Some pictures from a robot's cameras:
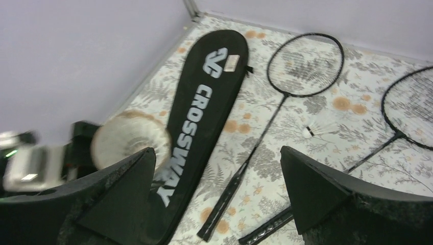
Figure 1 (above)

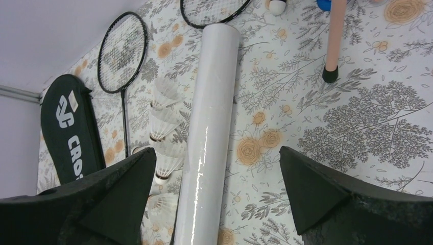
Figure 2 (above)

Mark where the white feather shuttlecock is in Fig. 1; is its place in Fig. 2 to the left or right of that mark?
left
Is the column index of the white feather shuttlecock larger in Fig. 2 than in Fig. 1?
no
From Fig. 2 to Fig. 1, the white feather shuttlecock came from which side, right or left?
left
